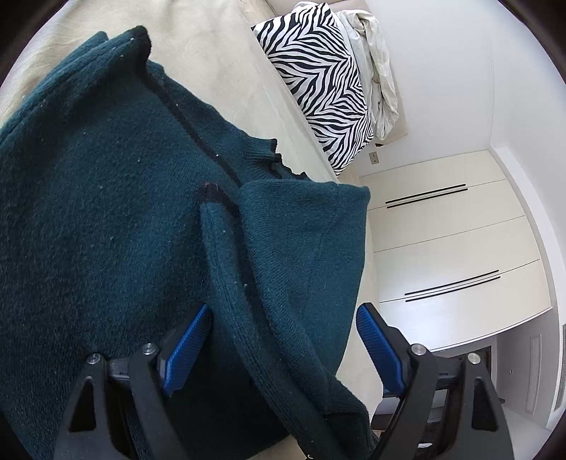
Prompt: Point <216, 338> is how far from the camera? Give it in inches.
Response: roughly 4 inches

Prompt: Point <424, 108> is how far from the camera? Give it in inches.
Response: roughly 54 inches

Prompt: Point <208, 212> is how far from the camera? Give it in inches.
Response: roughly 4 inches

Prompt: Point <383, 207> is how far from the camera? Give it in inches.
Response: roughly 80 inches

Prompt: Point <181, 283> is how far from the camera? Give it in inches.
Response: roughly 4 inches

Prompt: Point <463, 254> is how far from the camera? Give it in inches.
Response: roughly 57 inches

